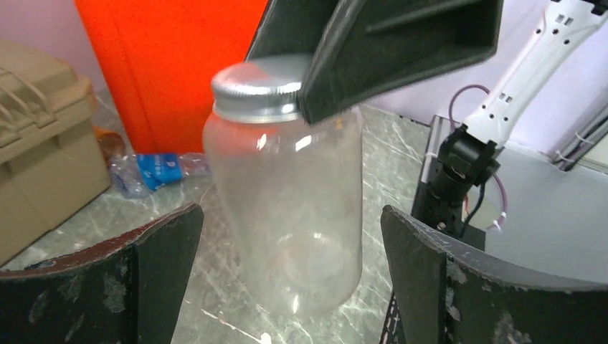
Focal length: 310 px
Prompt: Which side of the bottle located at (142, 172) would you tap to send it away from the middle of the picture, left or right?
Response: right

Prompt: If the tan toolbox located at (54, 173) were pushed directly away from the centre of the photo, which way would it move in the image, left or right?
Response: left

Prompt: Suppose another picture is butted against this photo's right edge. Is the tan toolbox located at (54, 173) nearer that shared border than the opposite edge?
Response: no

